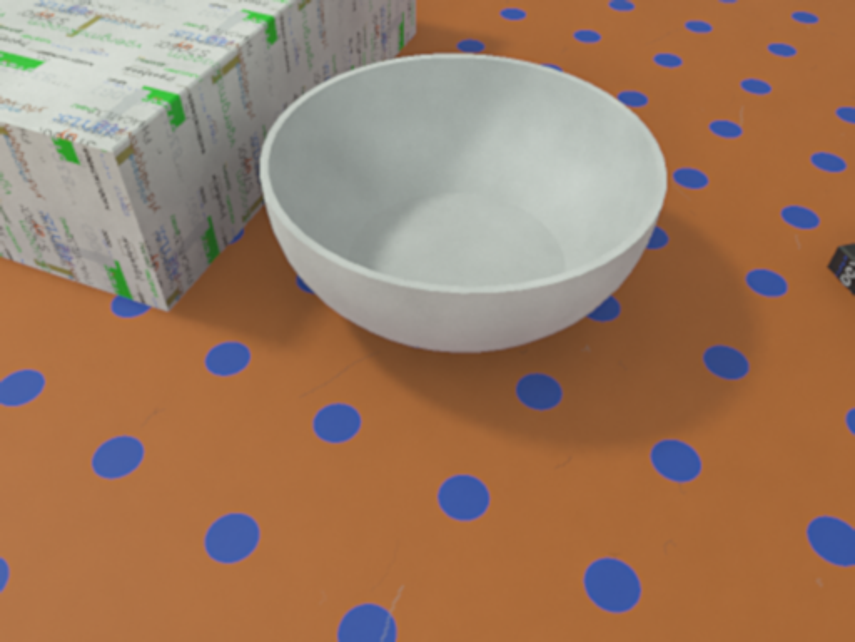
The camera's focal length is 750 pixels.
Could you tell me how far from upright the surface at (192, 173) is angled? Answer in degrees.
0
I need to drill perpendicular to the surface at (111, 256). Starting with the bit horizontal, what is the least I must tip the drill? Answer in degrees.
0
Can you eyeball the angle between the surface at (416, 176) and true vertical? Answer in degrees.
49
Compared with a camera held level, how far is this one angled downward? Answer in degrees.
47
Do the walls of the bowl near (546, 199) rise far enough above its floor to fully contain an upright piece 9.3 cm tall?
no
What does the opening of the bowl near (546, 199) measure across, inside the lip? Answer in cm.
13.8
